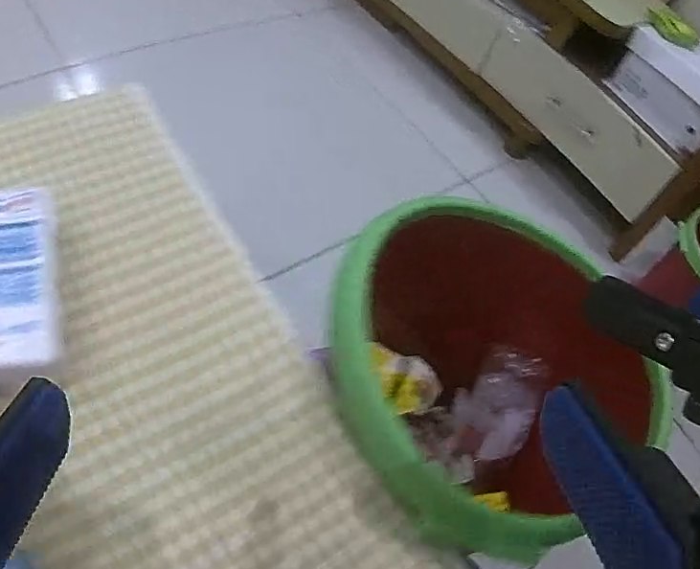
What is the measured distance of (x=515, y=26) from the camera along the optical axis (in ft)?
3.680

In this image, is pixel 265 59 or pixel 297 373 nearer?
pixel 297 373

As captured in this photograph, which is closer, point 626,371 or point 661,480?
point 661,480

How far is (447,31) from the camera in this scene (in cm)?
125.4

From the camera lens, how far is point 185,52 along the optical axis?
113.3cm

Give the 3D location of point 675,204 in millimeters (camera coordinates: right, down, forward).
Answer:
(651, -143, 1041)

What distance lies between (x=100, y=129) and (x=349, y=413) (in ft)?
0.850

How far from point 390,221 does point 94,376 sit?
7.92 inches

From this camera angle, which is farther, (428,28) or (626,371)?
(428,28)

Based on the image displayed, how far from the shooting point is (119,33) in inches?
43.76

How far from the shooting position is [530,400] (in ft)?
1.551

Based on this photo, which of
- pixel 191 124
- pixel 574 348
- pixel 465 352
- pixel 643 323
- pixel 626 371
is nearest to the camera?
pixel 643 323

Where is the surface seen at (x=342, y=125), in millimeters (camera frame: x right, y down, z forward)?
(-14, -318, 1154)

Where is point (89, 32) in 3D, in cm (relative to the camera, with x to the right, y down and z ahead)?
(-55.1, -52.9, 108.2)

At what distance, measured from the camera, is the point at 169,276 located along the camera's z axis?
34.1cm

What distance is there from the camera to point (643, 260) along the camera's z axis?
1.222 meters

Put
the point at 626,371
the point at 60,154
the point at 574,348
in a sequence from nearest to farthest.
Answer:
1. the point at 60,154
2. the point at 626,371
3. the point at 574,348

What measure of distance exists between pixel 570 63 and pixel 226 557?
3.667 feet

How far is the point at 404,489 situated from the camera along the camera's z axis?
297mm

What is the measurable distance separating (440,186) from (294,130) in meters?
0.304

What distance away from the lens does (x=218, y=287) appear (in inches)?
13.69

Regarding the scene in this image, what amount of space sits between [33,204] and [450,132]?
1.073m

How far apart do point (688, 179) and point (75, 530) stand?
1.127m
